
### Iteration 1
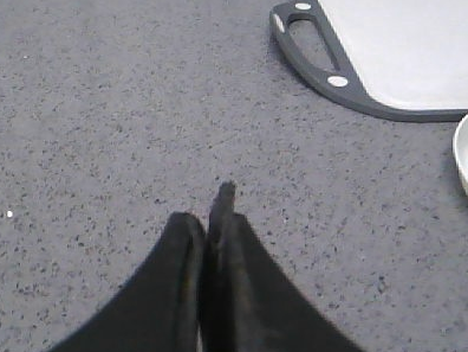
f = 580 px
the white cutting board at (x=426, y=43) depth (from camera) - 500 millimetres.
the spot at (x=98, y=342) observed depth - 73 millimetres.
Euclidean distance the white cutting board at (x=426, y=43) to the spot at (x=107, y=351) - 485 millimetres.
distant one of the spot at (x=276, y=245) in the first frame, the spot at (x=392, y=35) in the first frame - The spot at (x=392, y=35) in the first frame.

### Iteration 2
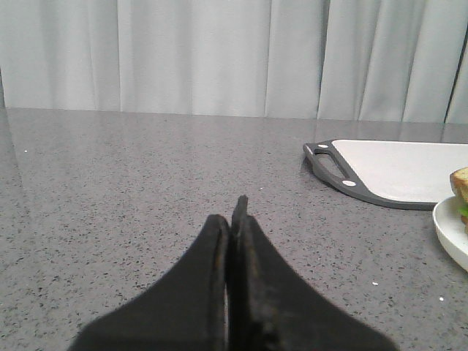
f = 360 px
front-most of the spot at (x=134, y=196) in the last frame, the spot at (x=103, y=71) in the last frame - The spot at (x=134, y=196) in the last frame.
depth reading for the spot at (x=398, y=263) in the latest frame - 289 millimetres.
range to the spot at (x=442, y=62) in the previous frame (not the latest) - 472 millimetres.
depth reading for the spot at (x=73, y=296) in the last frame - 242 millimetres.
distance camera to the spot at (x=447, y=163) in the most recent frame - 513 millimetres.
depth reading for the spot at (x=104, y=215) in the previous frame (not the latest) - 327 millimetres.
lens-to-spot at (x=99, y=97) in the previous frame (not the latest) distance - 426 millimetres.
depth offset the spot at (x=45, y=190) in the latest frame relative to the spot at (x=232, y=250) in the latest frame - 285 millimetres.
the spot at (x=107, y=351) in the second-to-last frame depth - 71 millimetres.
